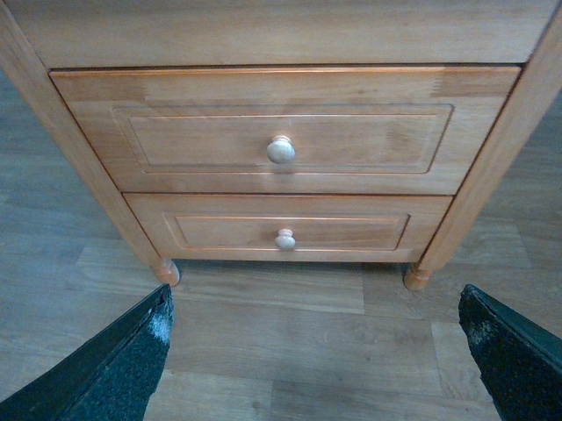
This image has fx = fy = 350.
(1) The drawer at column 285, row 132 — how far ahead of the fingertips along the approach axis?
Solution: 23.3 centimetres ahead.
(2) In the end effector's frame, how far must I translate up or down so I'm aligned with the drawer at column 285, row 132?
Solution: Move the gripper 2.3 centimetres down.
